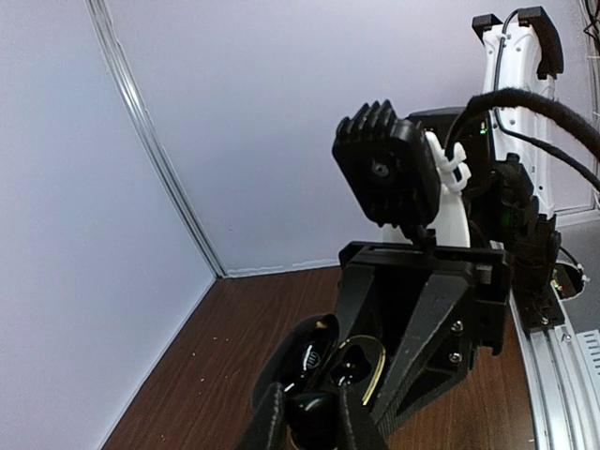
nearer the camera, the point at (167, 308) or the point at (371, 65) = point at (371, 65)
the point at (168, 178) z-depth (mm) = 783
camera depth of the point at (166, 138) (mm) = 741
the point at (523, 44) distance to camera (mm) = 239
